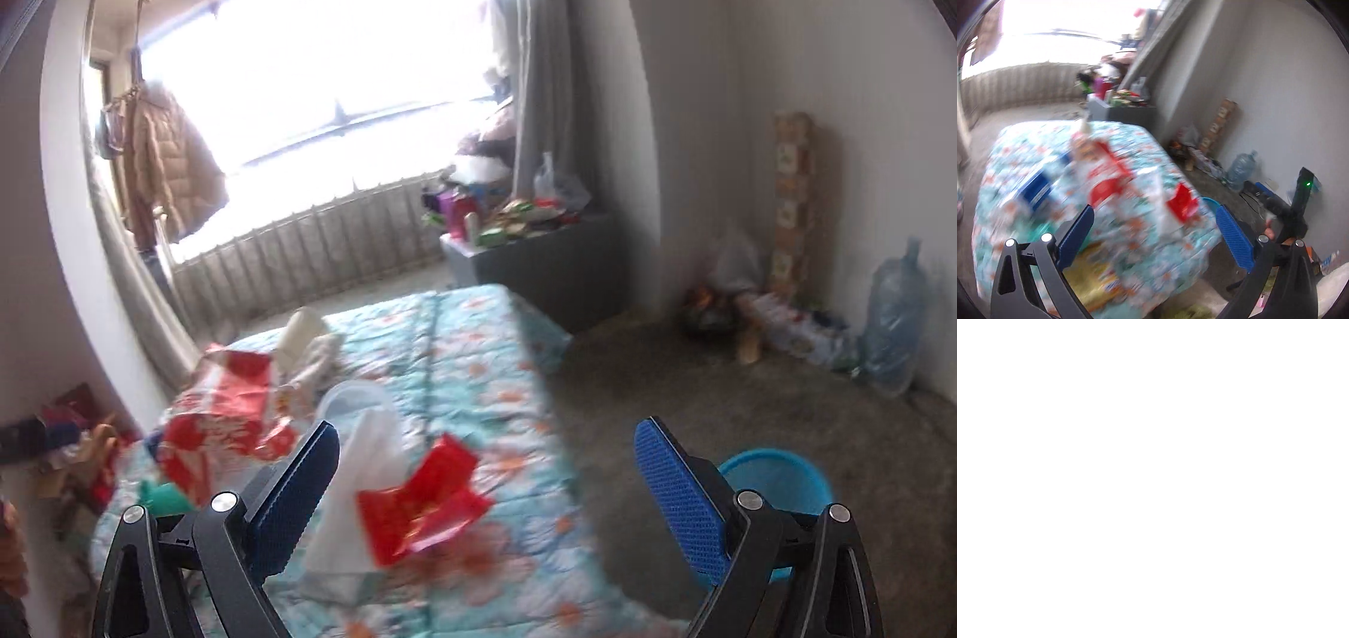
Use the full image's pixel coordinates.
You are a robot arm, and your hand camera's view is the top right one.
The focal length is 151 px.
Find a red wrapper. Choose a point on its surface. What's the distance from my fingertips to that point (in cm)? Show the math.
Where the fingertips would meet: at (1153, 204), depth ≈ 13.1 cm
Red wrapper: at (1182, 201), depth ≈ 38.1 cm
Ahead = object depth − fingertip depth = 38.1 − 13.1 = 25.0 cm
Right of the fingertips ≈ 7.7 cm
Down from the fingertips ≈ 6.1 cm
Straight-line distance = √(ahead² + right² + down²) = √(25.0² + 7.7² + 6.1²) = 26.9 cm
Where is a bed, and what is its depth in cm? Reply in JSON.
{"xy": [1030, 147], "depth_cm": 33.8}
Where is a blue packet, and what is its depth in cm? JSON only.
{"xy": [1038, 189], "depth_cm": 21.8}
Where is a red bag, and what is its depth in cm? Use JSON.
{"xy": [1106, 172], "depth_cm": 23.0}
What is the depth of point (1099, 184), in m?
0.21
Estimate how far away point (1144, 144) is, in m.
0.59
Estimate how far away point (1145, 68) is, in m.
1.29
